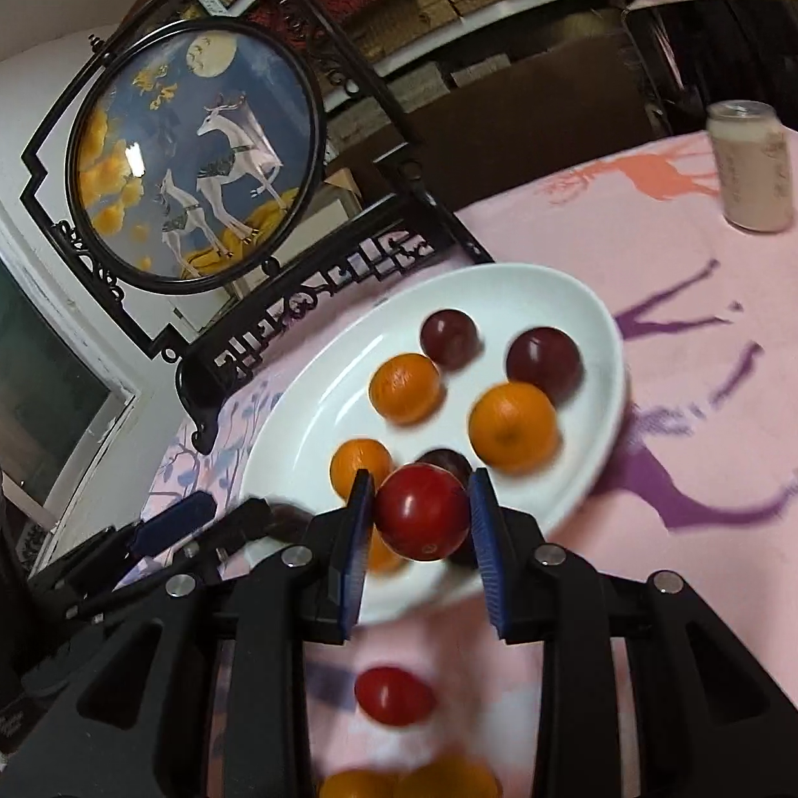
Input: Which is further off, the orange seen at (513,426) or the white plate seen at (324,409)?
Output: That would be the white plate.
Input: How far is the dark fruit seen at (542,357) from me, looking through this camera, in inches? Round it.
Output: 7 inches from the camera.
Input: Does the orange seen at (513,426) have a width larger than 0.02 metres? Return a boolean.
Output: true
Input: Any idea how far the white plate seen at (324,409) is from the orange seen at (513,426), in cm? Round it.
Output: Around 19 centimetres, point to point.
